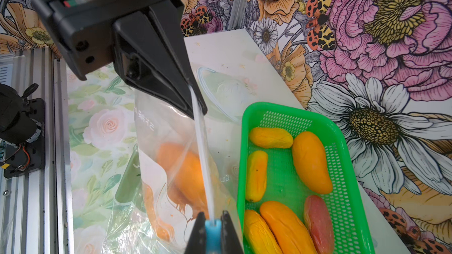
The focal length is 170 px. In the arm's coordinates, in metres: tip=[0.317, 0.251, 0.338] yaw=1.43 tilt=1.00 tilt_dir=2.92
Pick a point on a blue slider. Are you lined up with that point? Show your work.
Blue slider: at (213, 233)
Spot straight below the gripper: (193, 227)
Gap right in the picture: about -0.002 m
Gap up in the picture: about -0.006 m
Picture right, in the arm's axes = (cos(yaw), sin(yaw)) = (cos(1.43), sin(1.43)) = (0.140, 0.990)
Picture up, in the arm's axes = (-sin(yaw), cos(yaw)) = (-0.990, 0.140)
Move = gap right * picture right + gap up * picture up = -0.002 * (0.140, 0.990) + (-0.006) * (-0.990, 0.140) = (0.006, -0.003) m
Target = tip + move = (0.317, 0.251) + (0.006, -0.003) = (0.323, 0.248) m
Distance to move = sqrt(0.006^2 + (-0.003)^2) = 0.007 m
Lined up (within 0.02 m)? 0.007 < 0.02, so yes
